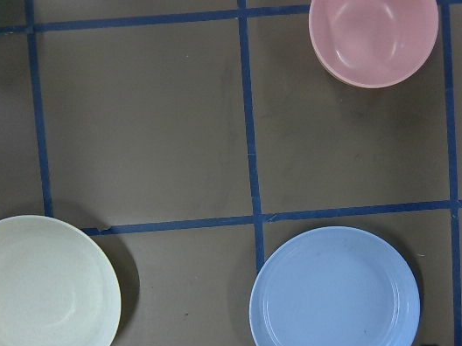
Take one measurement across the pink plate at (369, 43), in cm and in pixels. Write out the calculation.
Physical size ≈ 12.8 cm
Edges: (312, 43), (434, 43)
Size in pixels = 434 - 312 = 122 px
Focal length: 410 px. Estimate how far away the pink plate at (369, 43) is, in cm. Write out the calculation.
Distance from the camera = focal length * physical size / size in pixels = 410 * 12.8 / 122 = 43.0 cm
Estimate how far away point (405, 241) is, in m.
0.495
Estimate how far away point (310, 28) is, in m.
0.431
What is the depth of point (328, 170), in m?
0.487
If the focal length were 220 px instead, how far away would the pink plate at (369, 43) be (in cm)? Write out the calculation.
Distance from the camera = focal length * physical size / size in pixels = 220 * 12.8 / 122 = 23.1 cm
